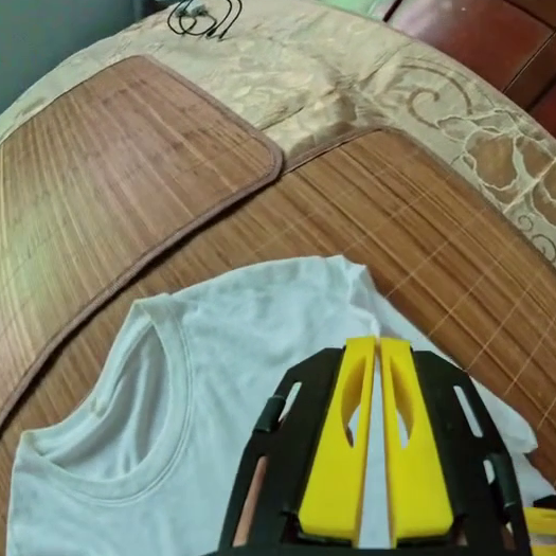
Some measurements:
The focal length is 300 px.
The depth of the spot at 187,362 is 0.309 metres.
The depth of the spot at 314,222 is 0.395 metres.
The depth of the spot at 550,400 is 0.257 metres.
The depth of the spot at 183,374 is 0.303 metres.
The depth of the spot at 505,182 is 0.410 metres.
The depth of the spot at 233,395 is 0.291 metres.
